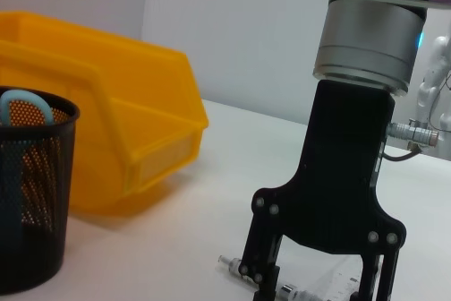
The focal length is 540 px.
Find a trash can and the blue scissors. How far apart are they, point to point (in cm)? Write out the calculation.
Trash can: pixel (37, 150), depth ≈ 30.6 cm
Blue scissors: pixel (14, 150), depth ≈ 29.8 cm
Difference across the image ≈ 0.8 cm
Depth difference = 30.6 - 29.8 = 0.8 cm
Distance = sqrt(difference across the image^2 + depth difference^2) = sqrt(0.8^2 + 0.8^2) = 1.1 cm
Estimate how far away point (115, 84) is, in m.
0.535
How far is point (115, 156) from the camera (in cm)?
40.5
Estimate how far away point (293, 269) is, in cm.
42.0
